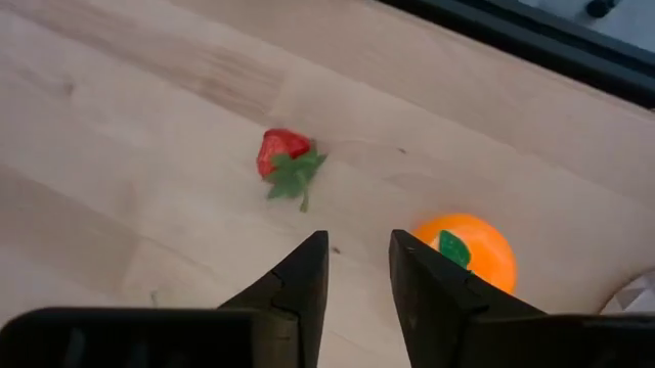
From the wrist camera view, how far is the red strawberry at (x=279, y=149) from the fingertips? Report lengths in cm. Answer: 7.7 centimetres
